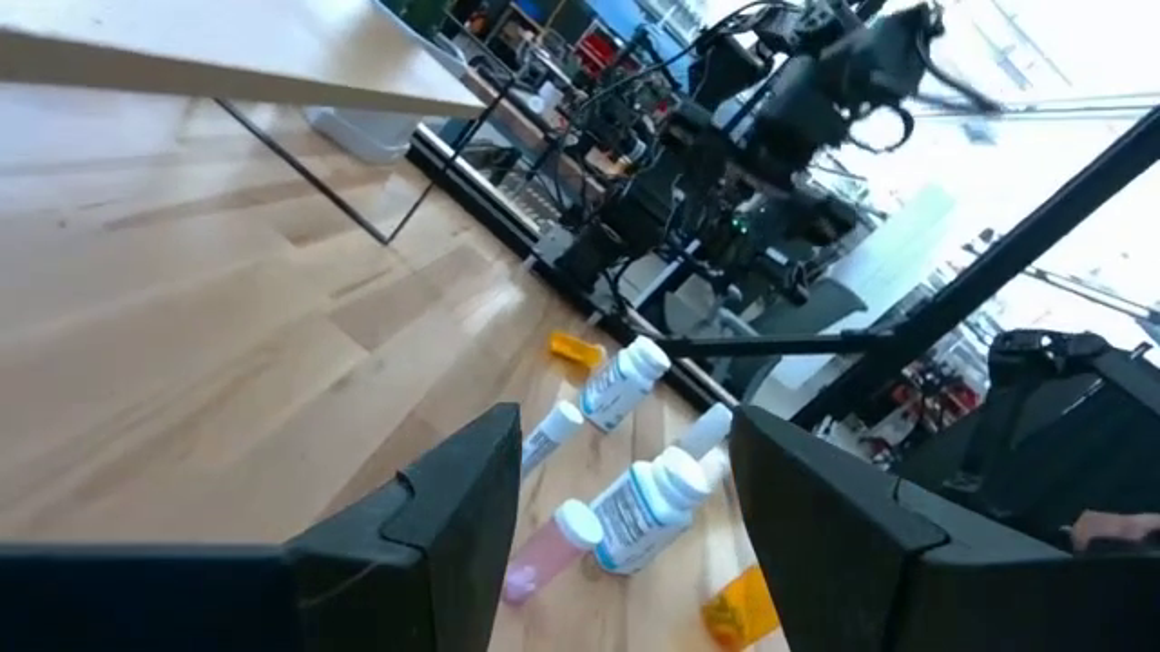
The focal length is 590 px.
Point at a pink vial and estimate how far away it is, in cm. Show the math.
Pixel: (570, 535)
Endpoints: (530, 538), (561, 569)
Size in the image = sqrt((561 - 530)^2 + (569 - 538)^2) = 44 px
True size ≈ 2.2 cm
Distance = focal length * true size / size in the image = 590 * 2.2 / 44 = 29.5 cm
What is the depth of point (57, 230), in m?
0.283
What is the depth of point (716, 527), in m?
0.554
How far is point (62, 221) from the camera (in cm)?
28.8
